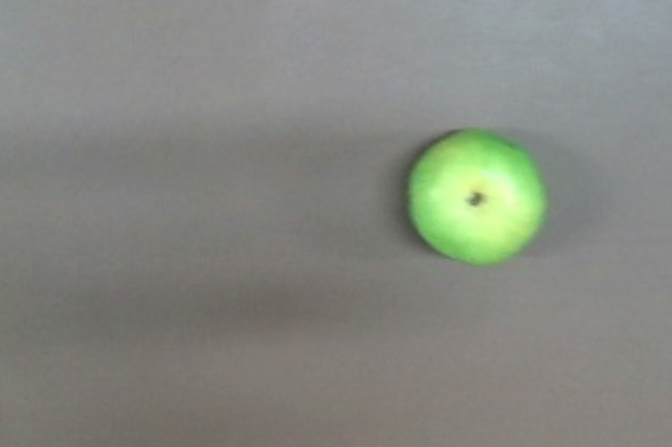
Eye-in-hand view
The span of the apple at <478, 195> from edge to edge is 7.9cm.
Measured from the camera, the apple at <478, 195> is 44.7cm away.
